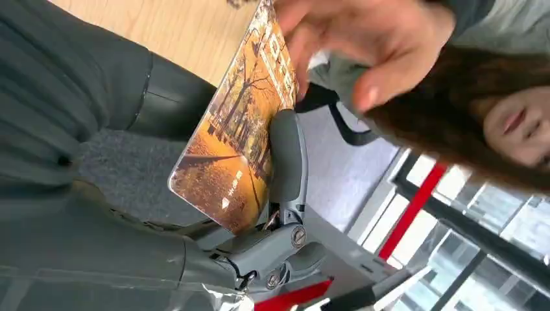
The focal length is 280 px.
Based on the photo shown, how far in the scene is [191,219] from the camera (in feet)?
5.03

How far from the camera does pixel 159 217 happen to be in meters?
1.38

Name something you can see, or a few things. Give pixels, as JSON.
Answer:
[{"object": "card", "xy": [236, 146]}]
